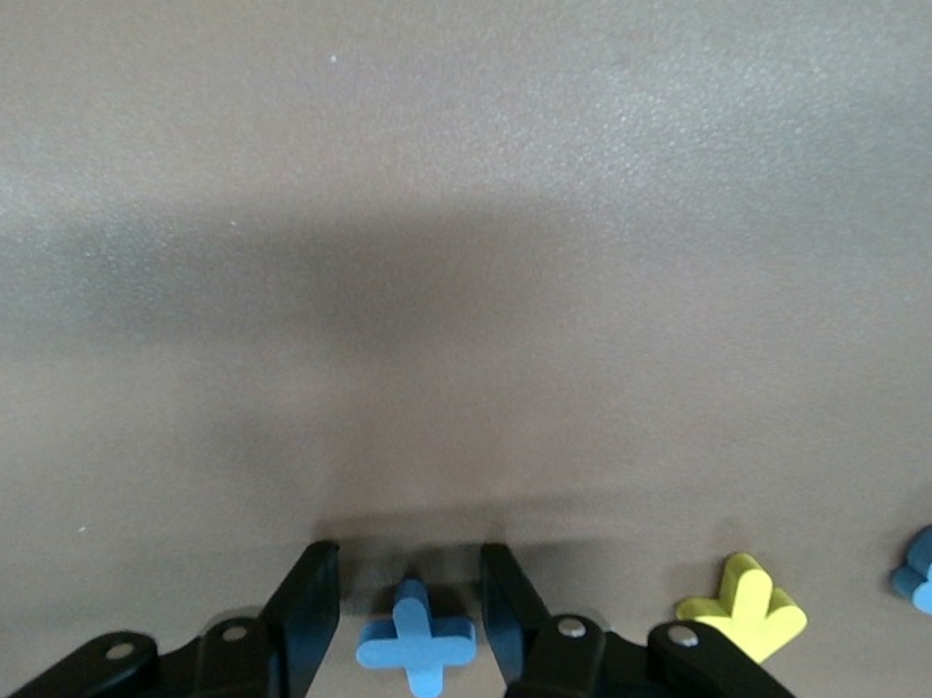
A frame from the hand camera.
left/right + up/down from the gripper axis to the blue cross-shaped letter at (413, 641)
I need it in centimeters.
Answer:
right 0 centimeters and down 1 centimeter
